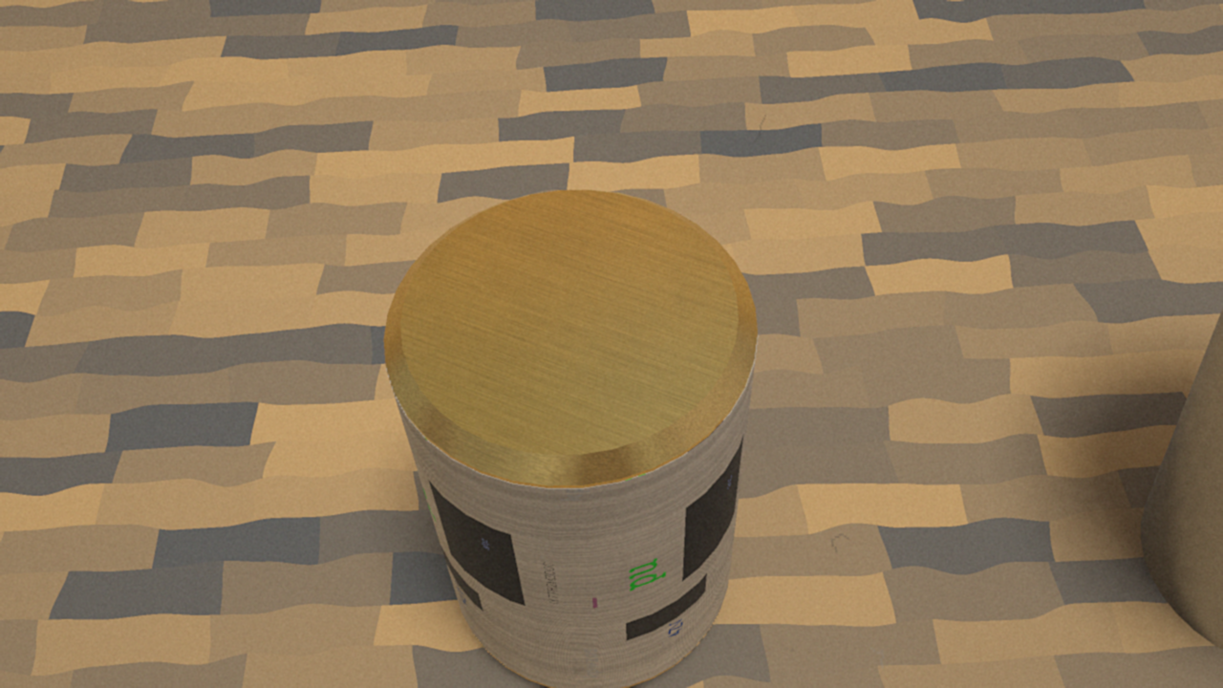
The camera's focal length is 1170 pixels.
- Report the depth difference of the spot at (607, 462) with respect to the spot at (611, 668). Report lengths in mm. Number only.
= -70
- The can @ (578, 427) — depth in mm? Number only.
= 212
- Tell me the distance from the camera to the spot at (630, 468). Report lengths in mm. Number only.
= 210
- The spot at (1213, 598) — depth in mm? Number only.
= 284
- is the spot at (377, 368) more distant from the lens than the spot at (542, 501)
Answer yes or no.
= Yes.
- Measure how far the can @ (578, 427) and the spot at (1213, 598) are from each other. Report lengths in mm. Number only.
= 175
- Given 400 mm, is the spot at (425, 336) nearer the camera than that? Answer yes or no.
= Yes.
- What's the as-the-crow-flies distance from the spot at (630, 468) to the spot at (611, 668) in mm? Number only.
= 89
